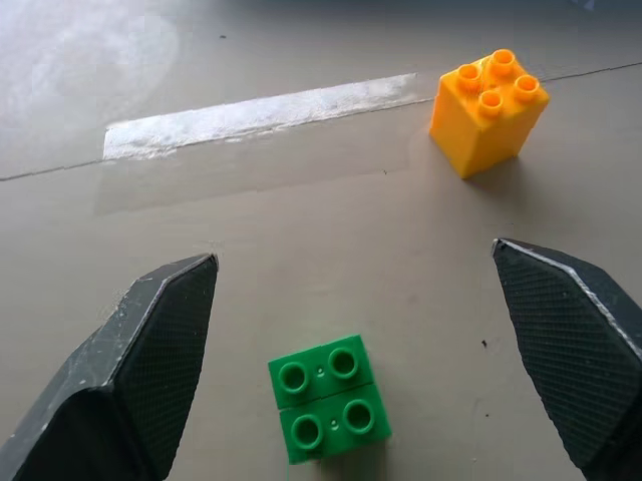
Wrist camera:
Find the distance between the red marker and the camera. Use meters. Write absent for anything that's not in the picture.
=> absent
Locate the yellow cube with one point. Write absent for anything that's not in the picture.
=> (489,110)
